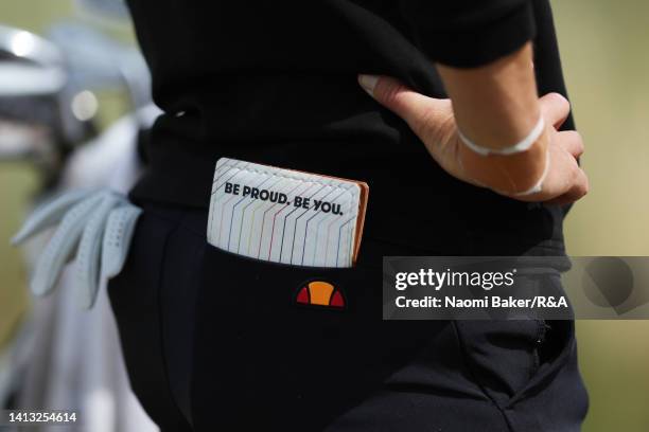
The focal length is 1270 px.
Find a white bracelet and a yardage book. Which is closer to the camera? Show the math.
White bracelet: at (510, 148), depth ≈ 88.9 cm
Yardage book: at (285, 215), depth ≈ 101.2 cm
Compare the depths: 88.9 < 101.2
Closer: white bracelet
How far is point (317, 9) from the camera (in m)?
1.002
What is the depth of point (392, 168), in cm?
100.8
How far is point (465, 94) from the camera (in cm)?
87.2
